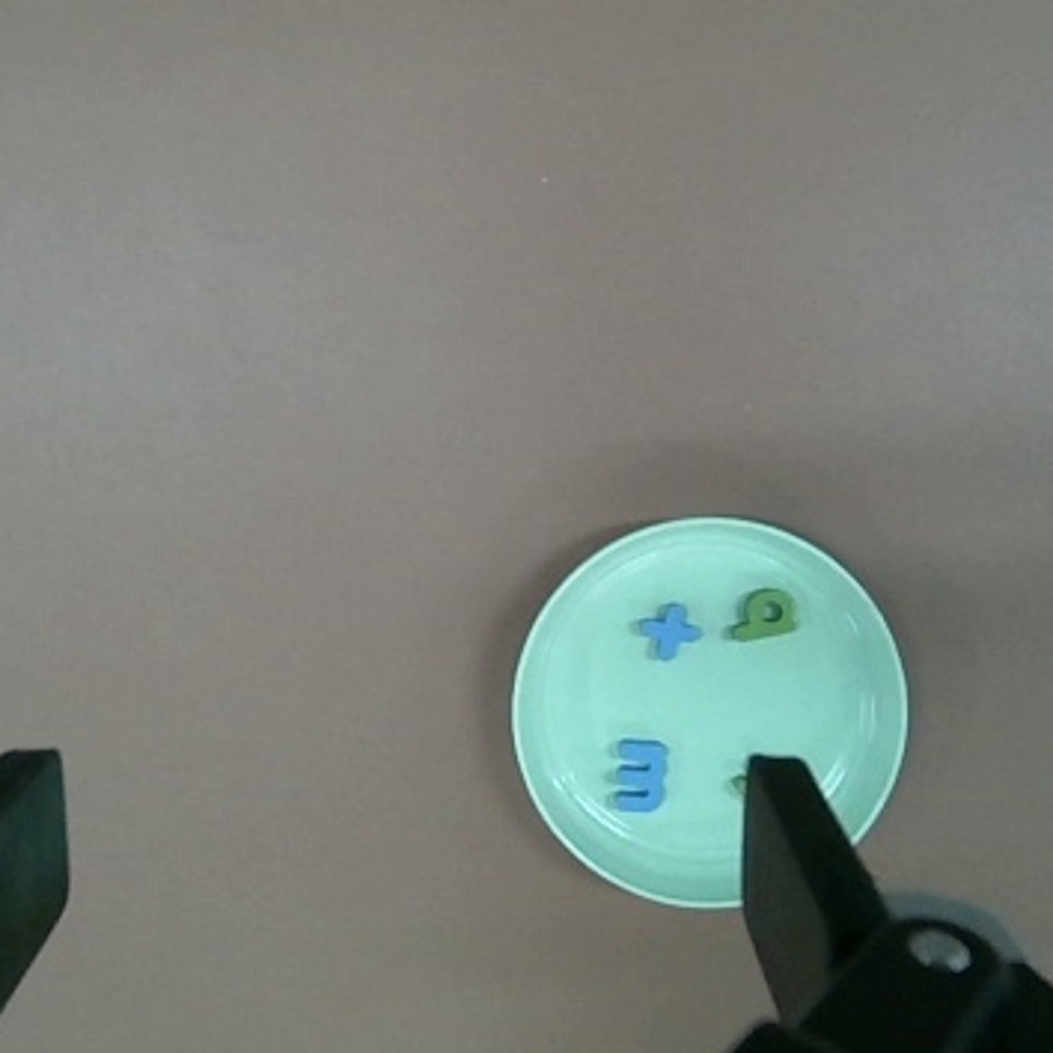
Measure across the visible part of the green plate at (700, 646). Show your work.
True span ≈ 20.0 cm
Edge pixels: (536, 799), (878, 612)
Span in pixels = √((878 - 536)² + (799 - 612)²) = 390 px
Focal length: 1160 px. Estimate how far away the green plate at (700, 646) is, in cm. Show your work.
Depth = focal length · true span / span in pixels = 1160 · 20.0 / 390 = 59.5 cm
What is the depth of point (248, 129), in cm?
61.8
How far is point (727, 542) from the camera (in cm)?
59.9
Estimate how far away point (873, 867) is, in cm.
61.2
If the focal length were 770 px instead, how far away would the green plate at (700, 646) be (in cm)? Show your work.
Depth = focal length · true span / span in pixels = 770 · 20.0 / 390 = 39.5 cm
